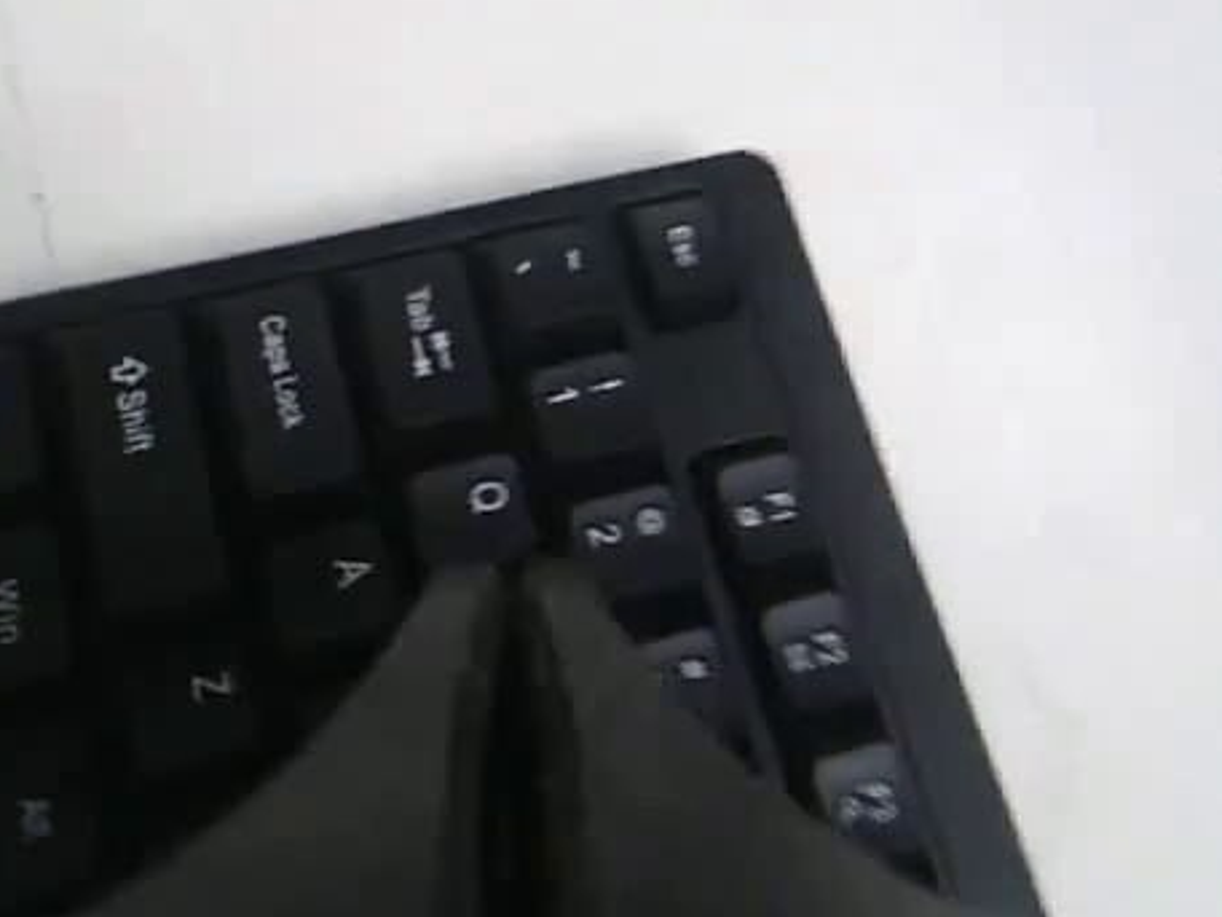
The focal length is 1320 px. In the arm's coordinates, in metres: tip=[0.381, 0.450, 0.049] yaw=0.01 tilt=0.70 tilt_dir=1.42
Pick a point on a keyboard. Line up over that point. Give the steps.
Keyboard: pixel (97, 534)
Going straight down, the gripper lands at: (428, 748)
Error right in the image ~ -0.043 m
Error up in the image ~ 0.023 m
Image right, in the arm's axes = (cos(yaw), sin(yaw)) = (cos(0.01), sin(0.01)) = (1.000, 0.010)
Image up, in the arm's axes = (-sin(yaw), cos(yaw)) = (-0.010, 1.000)
Move = error right * image right + error up * image up = -0.043 * (1.000, 0.010) + 0.023 * (-0.010, 1.000) = (-0.043, 0.023) m
Goal = tip + move = (0.381, 0.450) + (-0.043, 0.023) = (0.338, 0.473) m
Length of the move = sqrt((-0.043)**2 + 0.023**2) = 0.049 m
Already lined up (within 0.02 m)? 0.049 >= 0.02, so no
